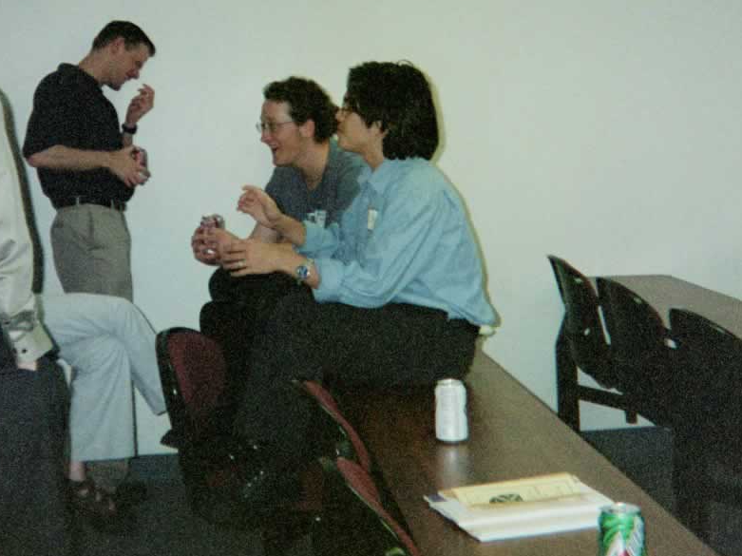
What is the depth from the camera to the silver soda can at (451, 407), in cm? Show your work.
Opposite edges: (449, 378), (452, 444)
Real span across the line of sight: about 13.7 cm
Span in pixels = sqrt((452 - 449)^2 + (444 - 378)^2) = 66 px
Focal length: about 990 px
Distance = focal length * real span / span in pixels = 990 * 13.7 / 66 = 205.5 cm
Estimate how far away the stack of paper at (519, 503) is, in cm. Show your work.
Opposite edges: (445, 519), (609, 498)
Real span across the line of sight: about 28.3 cm
Span in pixels = sqrt((609 - 445)^2 + (519 - 498)^2) = 165 px
Distance = focal length * real span / span in pixels = 990 * 28.3 / 165 = 169.8 cm
